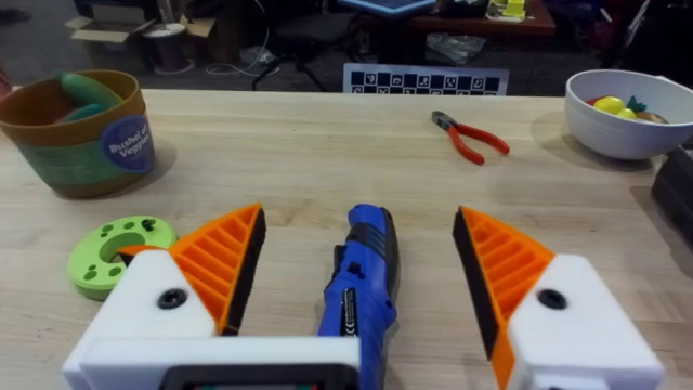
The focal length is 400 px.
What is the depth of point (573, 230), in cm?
40.1
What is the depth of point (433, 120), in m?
0.576
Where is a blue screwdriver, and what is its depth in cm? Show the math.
Pixel: (361, 284)
Opposite edges: (324, 290), (394, 301)
Size in the image = sqrt((394 - 324)^2 + (301 - 290)^2) = 71 px
True size ≈ 5.4 cm
Depth = focal length * true size / size in the image = 400 * 5.4 / 71 = 30.4 cm
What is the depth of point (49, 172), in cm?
40.9
